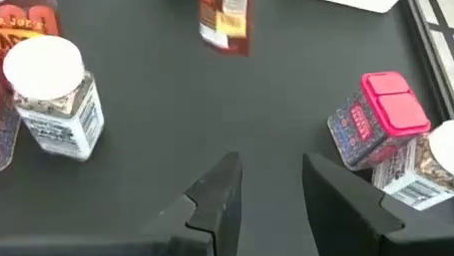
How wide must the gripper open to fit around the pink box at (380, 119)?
0.063 metres
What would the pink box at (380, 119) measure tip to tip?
0.089 metres
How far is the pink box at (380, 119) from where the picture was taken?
0.279 metres
